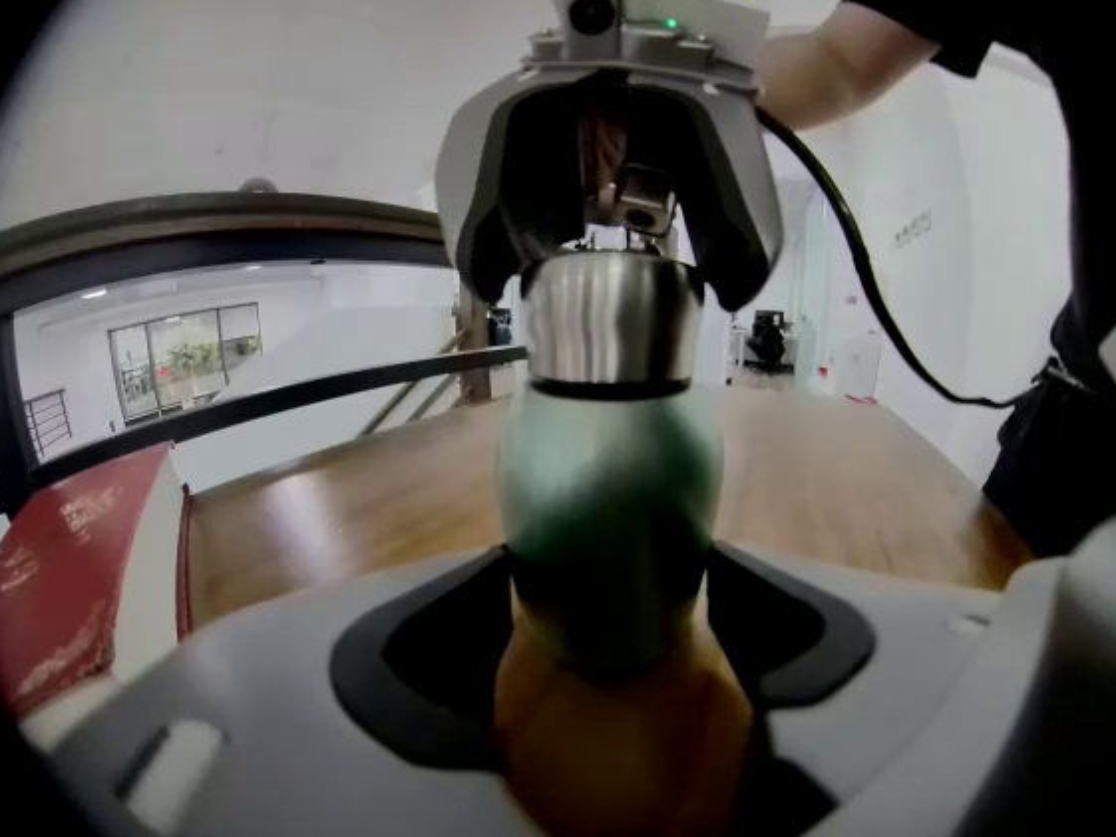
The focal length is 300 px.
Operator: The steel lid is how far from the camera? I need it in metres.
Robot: 0.071m
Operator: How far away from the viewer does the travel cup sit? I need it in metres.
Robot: 0.073m
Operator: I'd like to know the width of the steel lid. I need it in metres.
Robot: 0.048m
